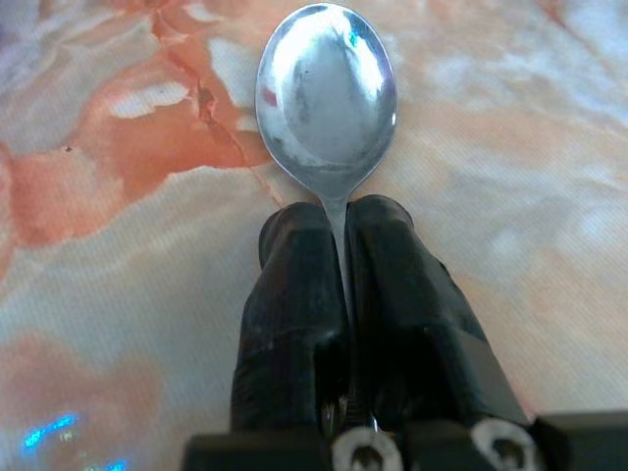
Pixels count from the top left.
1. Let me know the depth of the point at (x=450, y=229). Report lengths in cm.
That's 10.8 centimetres.
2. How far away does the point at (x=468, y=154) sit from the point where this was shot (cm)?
Roughly 12.1 centimetres from the viewpoint.
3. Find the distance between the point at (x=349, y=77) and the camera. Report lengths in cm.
Somewhere near 11.9 centimetres.
